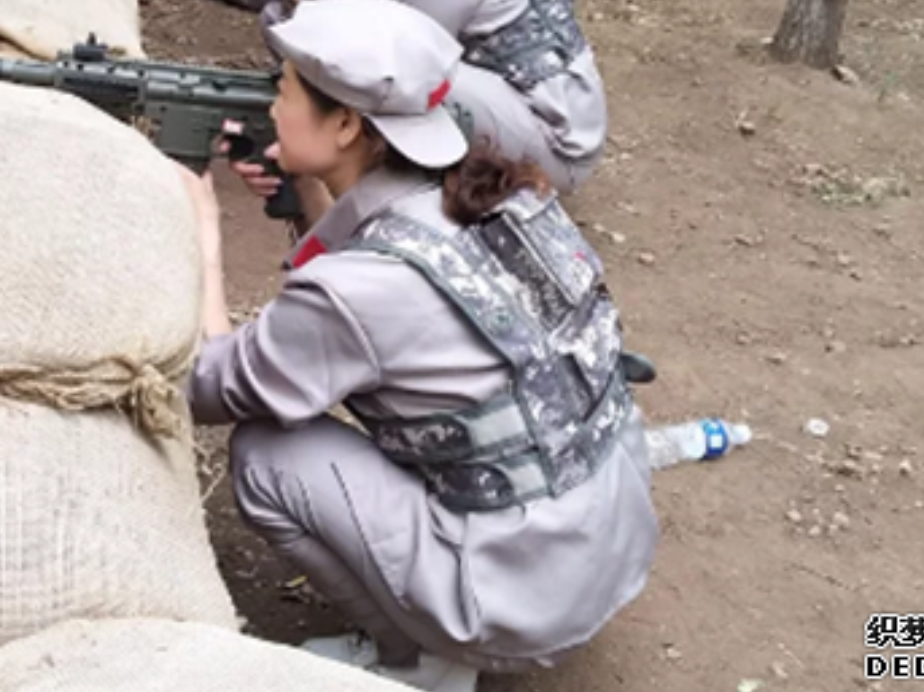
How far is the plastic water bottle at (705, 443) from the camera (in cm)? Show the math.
Endpoints: (647, 449), (752, 432)
True size ≈ 22.1 cm
Size in pixels = √((752 - 647)² + (449 - 432)²) = 106 px
Focal length ≈ 1690 px
Distance from the camera = focal length × true size / size in pixels = 1690 × 22.1 / 106 = 352.3 cm
